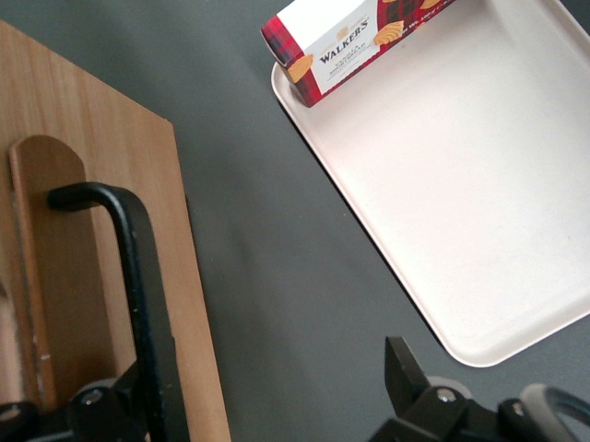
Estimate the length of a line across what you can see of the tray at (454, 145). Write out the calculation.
Actual size ≈ 32.1 cm
Opposite edges: (414, 33), (572, 321)
Apparent size = √((572 − 414)² + (321 − 33)²) = 328 px
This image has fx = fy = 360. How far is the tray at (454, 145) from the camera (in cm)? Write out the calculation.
Distance from the camera = focal length × actual size / apparent size = 360 × 32.1 / 328 = 35.2 cm
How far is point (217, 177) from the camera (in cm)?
40.6
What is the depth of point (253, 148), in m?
0.398
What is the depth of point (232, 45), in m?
0.405
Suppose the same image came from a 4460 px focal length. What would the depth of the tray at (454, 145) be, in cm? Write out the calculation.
Distance from the camera = focal length × actual size / apparent size = 4460 × 32.1 / 328 = 436.5 cm
